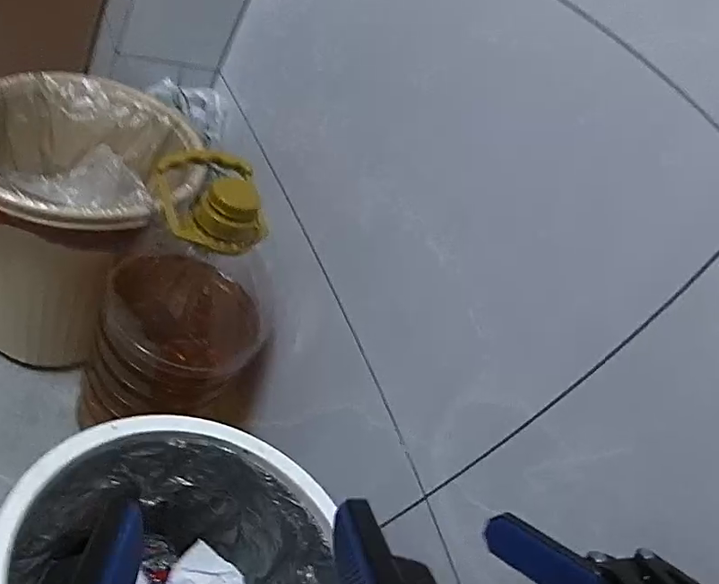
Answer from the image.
Prompt: At what distance from the camera does the spot at pixel (x=398, y=315) appear? Reply in plain English.
Response: Estimated at 0.416 meters.

Prompt: camera to the spot at pixel (x=253, y=339) distance pls
Reply in plain English.
Response: The depth is 0.508 meters.

Prompt: Work out how far the spot at pixel (x=170, y=560) is from the camera's viewpoint. Reply in plain English.
Response: Maybe 0.400 meters.

Prompt: What's the range from the camera to the spot at pixel (x=602, y=440)? Reply in plain English.
Response: Its depth is about 0.275 meters.

Prompt: Less than 0.14 meters between the lens and the spot at pixel (x=651, y=101)? Return a boolean.
Response: False

Prompt: Estimate depth: the spot at pixel (x=271, y=317). Reply in plain English.
Response: 0.565 meters, roughly.

Prompt: Say how far the spot at pixel (x=170, y=560) is from the spot at pixel (x=651, y=101). Reply in plain English.
Response: Best guess: 0.475 meters.

